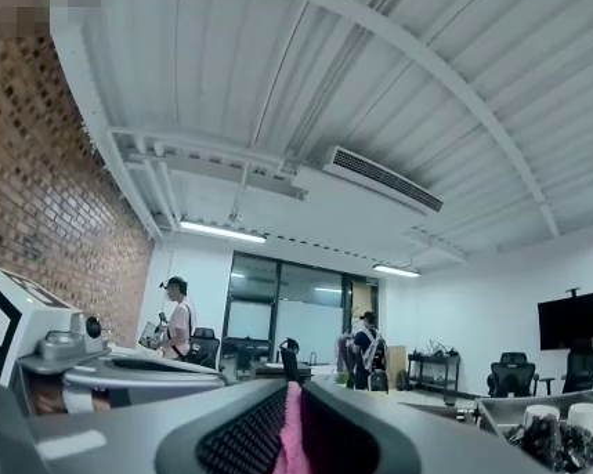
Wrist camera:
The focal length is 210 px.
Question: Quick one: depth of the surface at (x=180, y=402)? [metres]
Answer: The surface at (x=180, y=402) sits about 0.057 metres away.

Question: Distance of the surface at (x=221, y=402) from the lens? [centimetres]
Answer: The surface at (x=221, y=402) sits about 6.2 centimetres away.

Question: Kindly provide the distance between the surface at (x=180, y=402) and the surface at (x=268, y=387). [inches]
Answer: roughly 1.6 inches

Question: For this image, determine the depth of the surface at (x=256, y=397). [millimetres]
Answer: I'd say 71 millimetres.

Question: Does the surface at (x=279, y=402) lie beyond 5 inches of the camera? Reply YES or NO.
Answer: NO

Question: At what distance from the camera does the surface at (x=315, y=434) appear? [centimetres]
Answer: Close to 7.3 centimetres.

